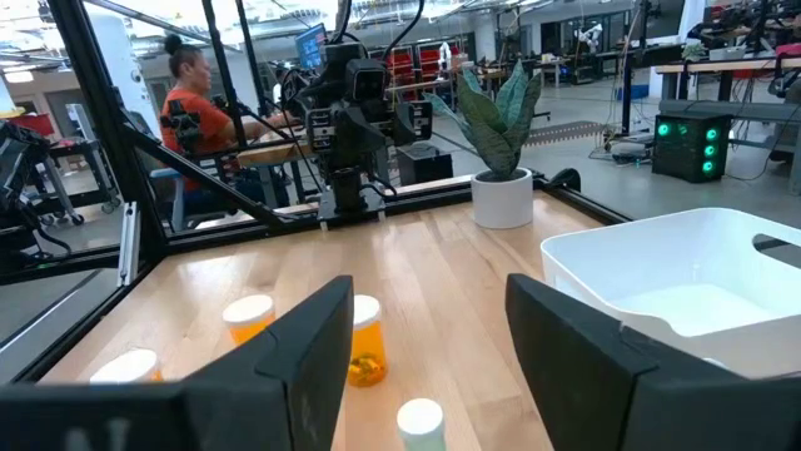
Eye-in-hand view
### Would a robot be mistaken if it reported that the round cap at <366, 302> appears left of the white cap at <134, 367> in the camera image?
yes

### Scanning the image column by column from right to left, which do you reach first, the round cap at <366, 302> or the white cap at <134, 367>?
the round cap

